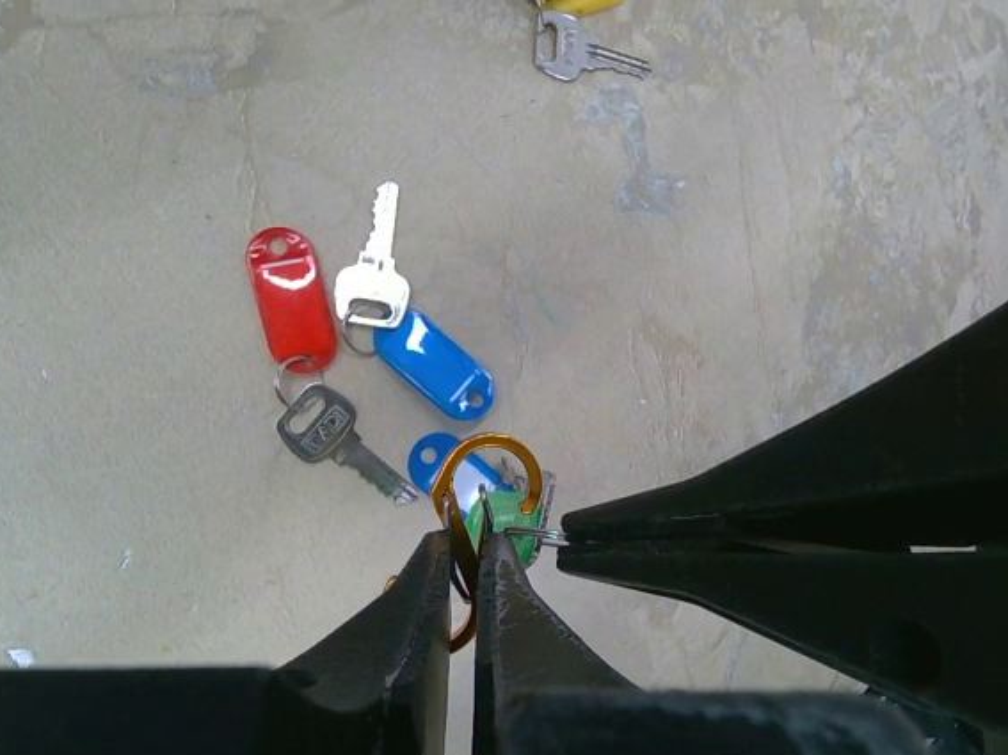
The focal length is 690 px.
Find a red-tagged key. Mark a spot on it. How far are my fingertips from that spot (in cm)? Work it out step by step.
Where the fingertips would meet: at (470, 548), depth ≈ 14.8 cm
Red-tagged key: at (283, 267), depth ≈ 22.5 cm
Forward = object depth − fingertip depth = 22.5 − 14.8 = 7.7 cm
Right of the fingertips ≈ -6.5 cm
Down from the fingertips ≈ -7.9 cm
Distance = √(forward² + right² + down²) = √(7.7² + (-6.5)² + (-7.9)²) = 12.8 cm
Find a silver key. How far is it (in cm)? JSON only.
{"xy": [564, 48], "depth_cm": 27.0}
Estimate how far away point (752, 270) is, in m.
0.30
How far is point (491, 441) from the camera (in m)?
0.15
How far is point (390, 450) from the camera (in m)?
0.24
